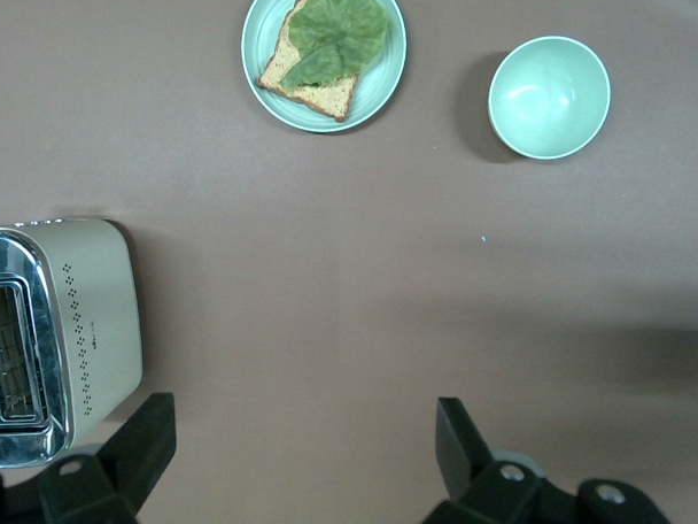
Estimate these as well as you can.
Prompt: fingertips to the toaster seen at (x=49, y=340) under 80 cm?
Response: Yep

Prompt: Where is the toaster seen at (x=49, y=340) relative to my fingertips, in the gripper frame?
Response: Left 27.4 cm / down 4.9 cm / forward 27.2 cm

